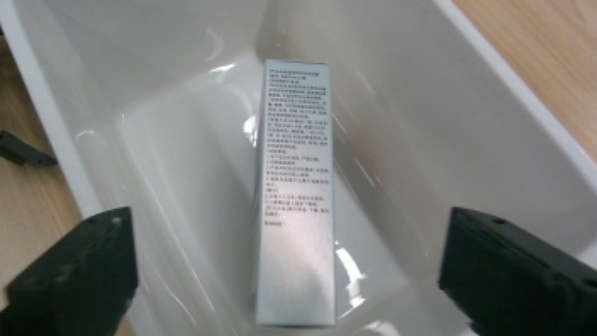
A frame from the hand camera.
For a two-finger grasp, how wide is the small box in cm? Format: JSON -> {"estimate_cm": 3.3}
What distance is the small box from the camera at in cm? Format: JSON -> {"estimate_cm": 16.7}
